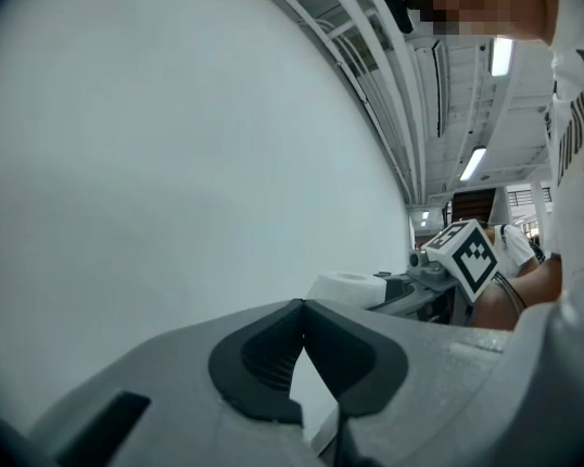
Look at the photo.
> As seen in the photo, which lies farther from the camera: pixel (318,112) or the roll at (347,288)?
pixel (318,112)
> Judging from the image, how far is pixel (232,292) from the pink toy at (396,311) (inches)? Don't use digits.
not in the image
